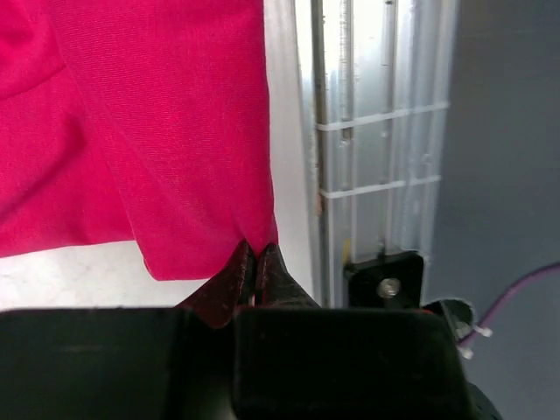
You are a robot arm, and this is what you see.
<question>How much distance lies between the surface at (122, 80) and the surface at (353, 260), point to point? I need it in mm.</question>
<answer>roughly 208 millimetres</answer>
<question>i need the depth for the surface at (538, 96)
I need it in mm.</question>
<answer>roughly 258 millimetres</answer>
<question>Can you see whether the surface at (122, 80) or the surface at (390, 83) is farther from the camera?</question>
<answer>the surface at (390, 83)</answer>
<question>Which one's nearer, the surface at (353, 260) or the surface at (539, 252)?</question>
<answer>the surface at (353, 260)</answer>
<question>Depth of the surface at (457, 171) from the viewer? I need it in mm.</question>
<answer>roughly 265 millimetres</answer>
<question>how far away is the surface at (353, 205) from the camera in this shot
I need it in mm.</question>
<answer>roughly 254 millimetres</answer>
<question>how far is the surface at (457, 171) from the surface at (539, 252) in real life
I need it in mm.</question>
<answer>roughly 148 millimetres</answer>
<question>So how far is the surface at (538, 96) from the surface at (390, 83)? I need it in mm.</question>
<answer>roughly 129 millimetres</answer>
